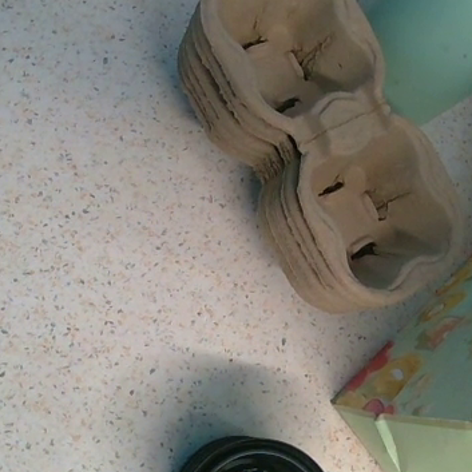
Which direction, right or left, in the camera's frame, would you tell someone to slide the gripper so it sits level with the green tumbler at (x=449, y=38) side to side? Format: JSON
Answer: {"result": "right"}
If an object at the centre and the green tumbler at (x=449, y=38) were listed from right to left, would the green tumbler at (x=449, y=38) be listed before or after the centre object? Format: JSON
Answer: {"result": "before"}
